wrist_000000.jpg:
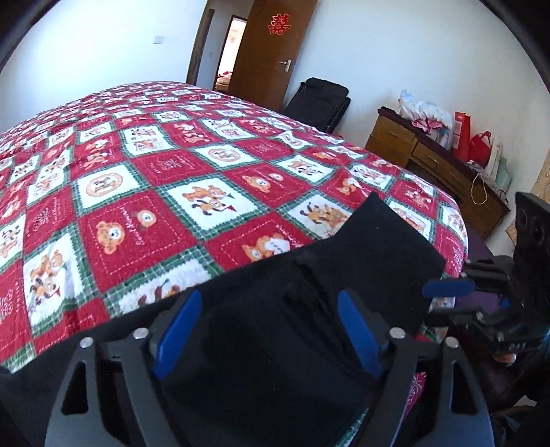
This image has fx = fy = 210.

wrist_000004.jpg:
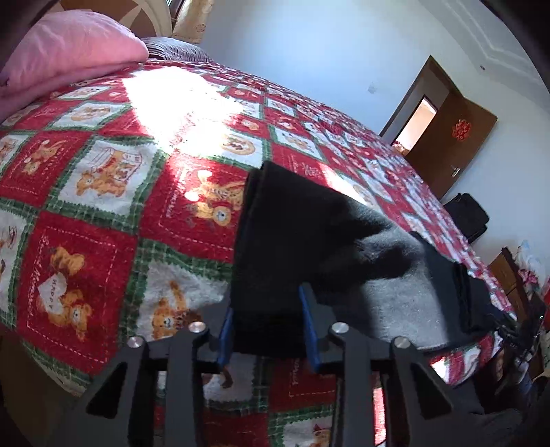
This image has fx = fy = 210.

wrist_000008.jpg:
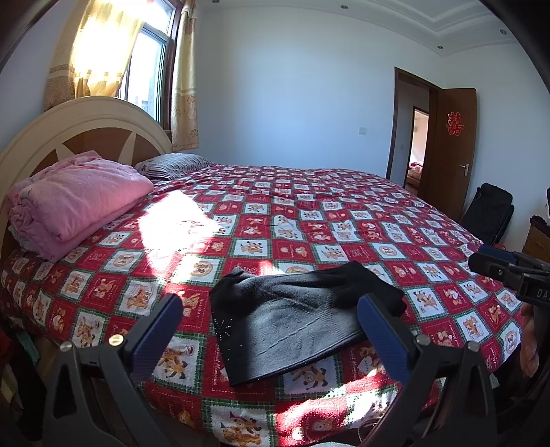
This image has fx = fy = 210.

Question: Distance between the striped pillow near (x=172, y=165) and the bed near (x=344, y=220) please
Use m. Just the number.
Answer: 1.052

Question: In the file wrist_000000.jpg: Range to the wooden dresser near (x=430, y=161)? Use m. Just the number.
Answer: 1.037

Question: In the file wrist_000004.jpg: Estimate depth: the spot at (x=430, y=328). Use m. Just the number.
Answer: 0.161

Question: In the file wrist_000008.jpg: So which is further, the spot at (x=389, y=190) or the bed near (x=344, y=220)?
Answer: spot at (x=389, y=190)

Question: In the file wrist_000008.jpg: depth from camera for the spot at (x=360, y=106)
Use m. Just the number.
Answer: 2.051

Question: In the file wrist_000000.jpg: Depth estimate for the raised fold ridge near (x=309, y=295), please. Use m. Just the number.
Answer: 0.148

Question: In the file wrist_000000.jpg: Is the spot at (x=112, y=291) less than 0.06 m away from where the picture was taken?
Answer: No.

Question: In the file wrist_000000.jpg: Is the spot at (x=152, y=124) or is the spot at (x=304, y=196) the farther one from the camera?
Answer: spot at (x=152, y=124)

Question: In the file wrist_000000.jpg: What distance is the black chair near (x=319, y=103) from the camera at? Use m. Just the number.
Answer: 1.793

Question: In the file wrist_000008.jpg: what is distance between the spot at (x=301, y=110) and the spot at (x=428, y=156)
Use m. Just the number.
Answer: 2.054

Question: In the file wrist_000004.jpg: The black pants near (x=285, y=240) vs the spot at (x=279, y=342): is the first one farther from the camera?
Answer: Yes.

